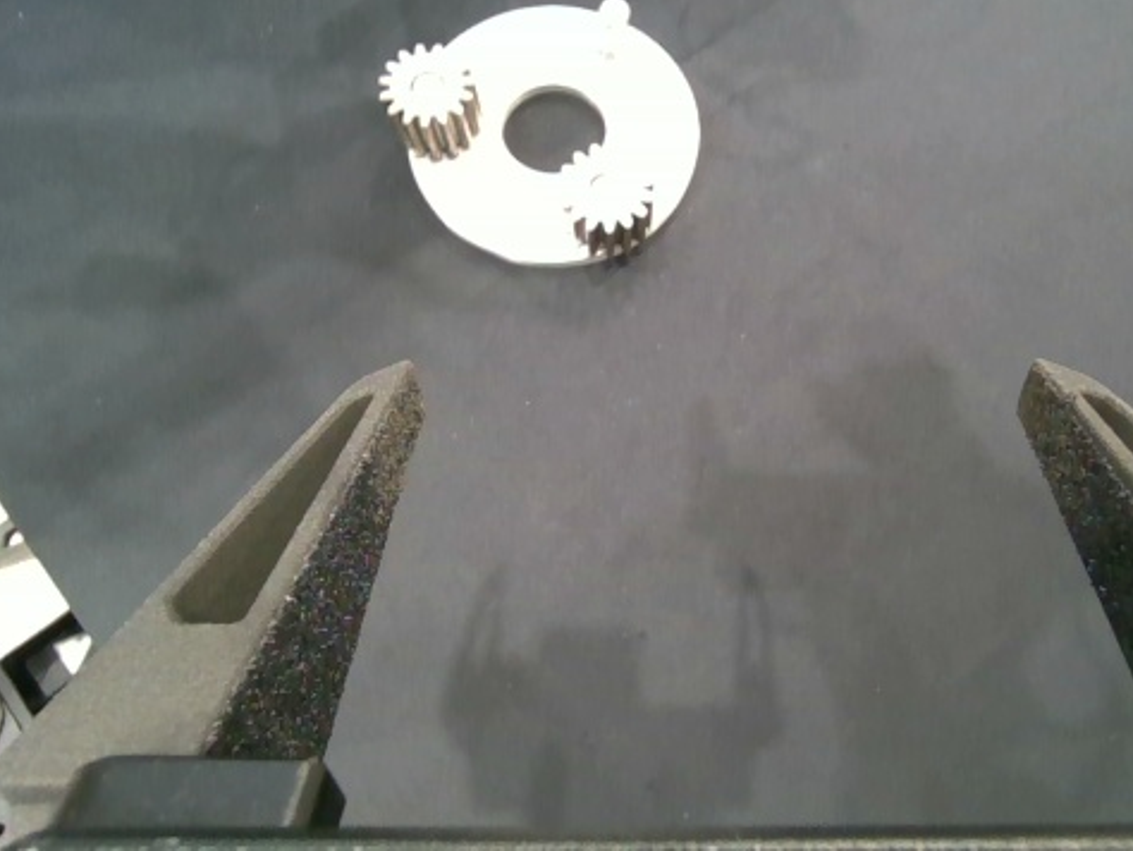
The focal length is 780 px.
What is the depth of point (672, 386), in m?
0.347
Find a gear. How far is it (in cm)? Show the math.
Position in the image: (429, 94)
Edge pixels: (394, 121), (471, 82)
Size in the image = sqrt((471 - 394)^2 + (121 - 82)^2) = 86 px
Physical size ≈ 3.8 cm
Distance from the camera = focal length * physical size / size in the image = 780 * 3.8 / 86 = 34.5 cm
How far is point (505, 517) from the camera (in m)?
0.329
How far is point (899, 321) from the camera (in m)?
0.359
